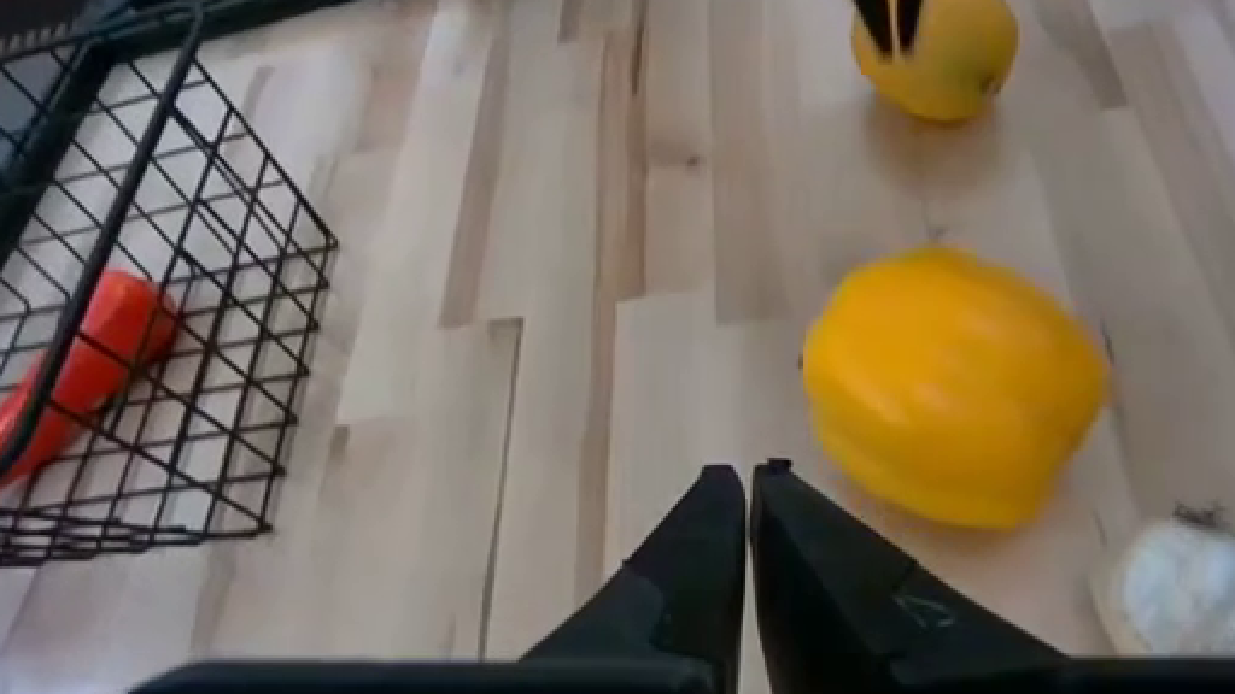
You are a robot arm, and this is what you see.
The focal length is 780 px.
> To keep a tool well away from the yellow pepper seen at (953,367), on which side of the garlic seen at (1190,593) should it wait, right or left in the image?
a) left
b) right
b
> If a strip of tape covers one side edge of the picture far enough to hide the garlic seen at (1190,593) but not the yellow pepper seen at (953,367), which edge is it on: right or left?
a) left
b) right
b
